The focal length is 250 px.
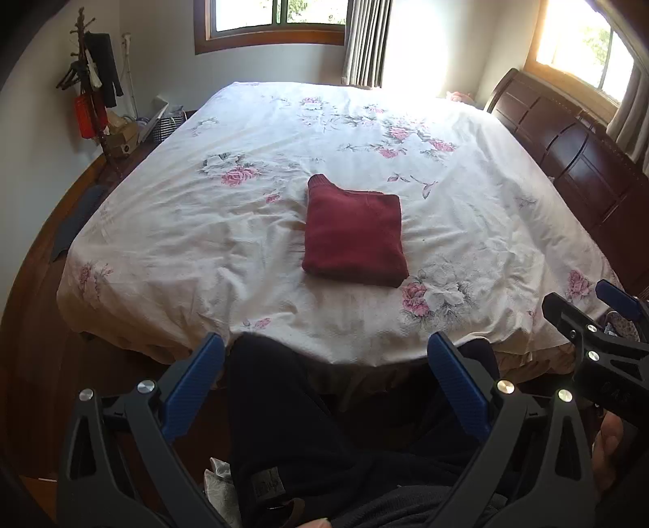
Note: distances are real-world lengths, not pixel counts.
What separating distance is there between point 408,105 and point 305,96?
0.652 meters

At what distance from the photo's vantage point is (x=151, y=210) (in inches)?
23.87

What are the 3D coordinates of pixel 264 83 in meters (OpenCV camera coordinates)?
(-0.426, -1.270, 1.347)

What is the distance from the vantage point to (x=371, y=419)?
0.708 m

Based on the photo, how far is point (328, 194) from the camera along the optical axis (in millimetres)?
614

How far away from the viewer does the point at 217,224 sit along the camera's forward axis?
593 millimetres

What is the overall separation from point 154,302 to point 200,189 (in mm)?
382

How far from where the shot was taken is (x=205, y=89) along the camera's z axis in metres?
1.772

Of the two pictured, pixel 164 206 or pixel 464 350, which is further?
pixel 164 206

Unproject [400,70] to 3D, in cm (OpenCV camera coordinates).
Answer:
(62.7, -167.0, 155.3)

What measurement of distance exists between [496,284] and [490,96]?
5.982 feet

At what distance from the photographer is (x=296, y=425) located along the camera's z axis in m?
0.311

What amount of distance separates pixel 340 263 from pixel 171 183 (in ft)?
2.092

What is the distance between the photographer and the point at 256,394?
347 millimetres

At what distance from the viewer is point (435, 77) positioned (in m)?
1.563

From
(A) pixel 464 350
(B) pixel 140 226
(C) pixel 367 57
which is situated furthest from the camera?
(C) pixel 367 57

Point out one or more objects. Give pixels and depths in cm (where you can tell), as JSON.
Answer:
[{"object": "coat stand", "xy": [82, 48]}, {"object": "floral bedspread", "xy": [203, 252], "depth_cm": 54.4}, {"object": "dark red garment", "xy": [355, 236], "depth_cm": 55.0}]

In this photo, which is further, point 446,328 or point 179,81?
point 179,81
